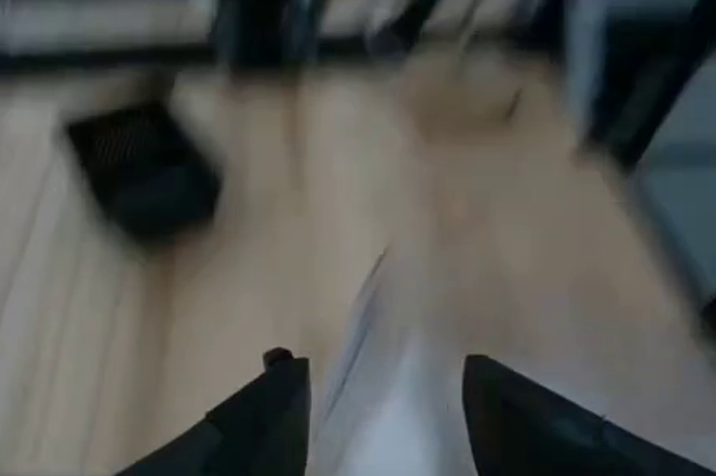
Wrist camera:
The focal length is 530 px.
Q: Would you mind estimating how wide the black basket at <154, 180> is?
A: 9.1 centimetres
Q: Let me know the depth of the black basket at <154, 180>.
A: 43.6 centimetres
